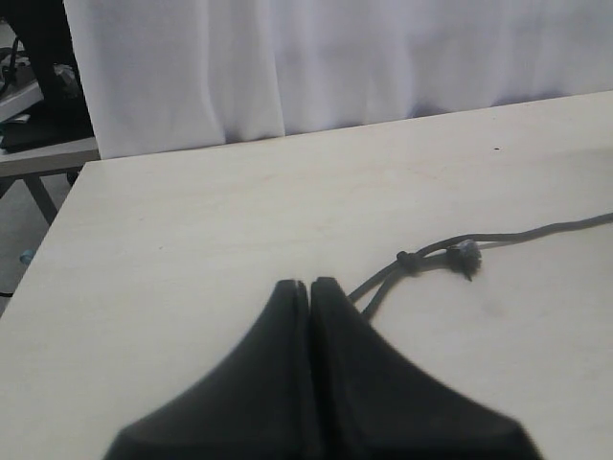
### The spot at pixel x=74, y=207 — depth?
53.8 cm

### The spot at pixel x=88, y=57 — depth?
53.9 cm

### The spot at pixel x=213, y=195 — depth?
53.9 cm

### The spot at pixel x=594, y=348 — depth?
33.1 cm

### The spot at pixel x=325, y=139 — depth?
64.6 cm

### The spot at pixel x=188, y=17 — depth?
54.0 cm

